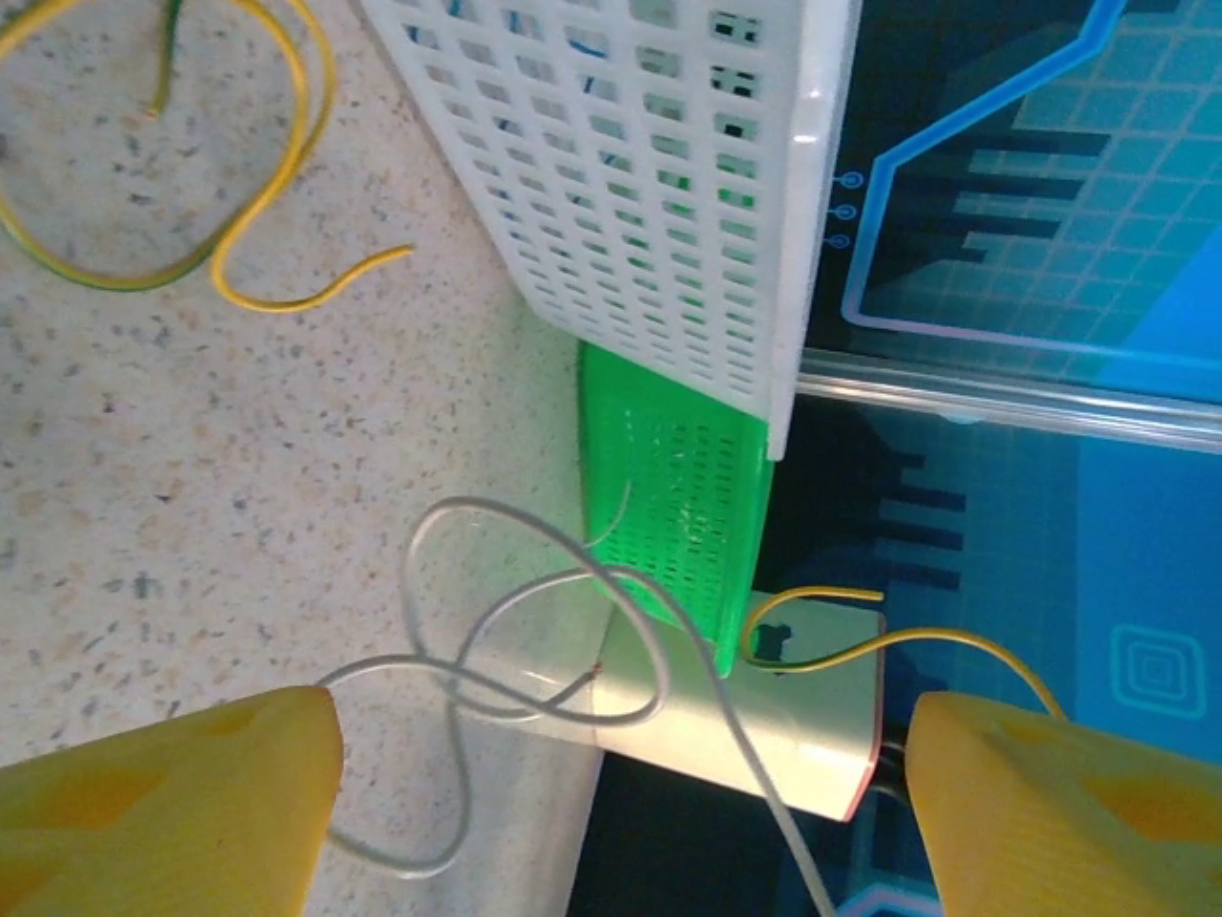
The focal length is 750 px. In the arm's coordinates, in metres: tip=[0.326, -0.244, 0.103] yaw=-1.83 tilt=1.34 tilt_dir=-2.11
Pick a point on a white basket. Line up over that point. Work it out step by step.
White basket: pixel (638, 148)
Going straight down, the gripper lands at: (23, 585)
Error right in the picture ≈ 0.104 m
Error up in the picture ≈ 0.034 m
Picture right, in the arm's axes = (cos(yaw), sin(yaw)) = (cos(-1.83), sin(-1.83)) = (-0.256, -0.967)
Picture up, in the arm's axes = (-sin(yaw), cos(yaw)) = (0.967, -0.256)
Move = error right × picture right + error up × picture up = 0.104 × (-0.256, -0.967) + 0.034 × (0.967, -0.256) = (0.006, -0.109) m
Target = tip + move = (0.326, -0.244) + (0.006, -0.109) = (0.332, -0.353) m
Distance to move = √(0.006² + (-0.109)²) = 0.109 m
Already lined up (within 0.02 m)? 0.109 ≥ 0.02, so no
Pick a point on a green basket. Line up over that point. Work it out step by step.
Green basket: pixel (676, 459)
Going straight down, the gripper lands at: (23, 585)
Error right in the picture ≈ 0.222 m
Error up in the picture ≈ -0.157 m (measured parallel to the ground, though from here the point appears above the landing spot)
Picture right, in the arm's axes = (cos(yaw), sin(yaw)) = (cos(-1.83), sin(-1.83)) = (-0.256, -0.967)
Picture up, in the arm's axes = (-sin(yaw), cos(yaw)) = (0.967, -0.256)
Move = error right × picture right + error up × picture up = 0.222 × (-0.256, -0.967) + (-0.157) × (0.967, -0.256) = (-0.209, -0.174) m
Target = tip + move = (0.326, -0.244) + (-0.209, -0.174) = (0.117, -0.418) m
Distance to move = √((-0.209)² + (-0.174)²) = 0.272 m
Already lined up (within 0.02 m)? 0.272 ≥ 0.02, so no
